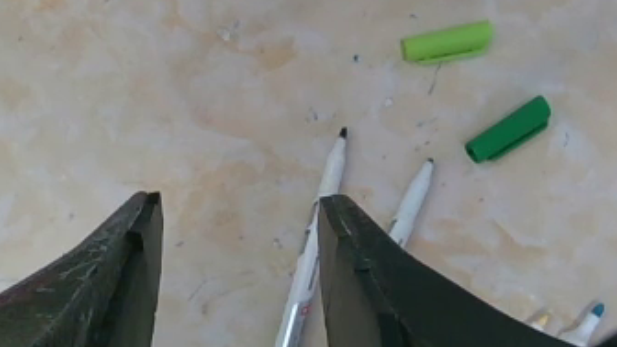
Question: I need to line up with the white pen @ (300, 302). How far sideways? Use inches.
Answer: Close to 0.8 inches right.

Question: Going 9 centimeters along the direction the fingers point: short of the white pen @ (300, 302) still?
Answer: No

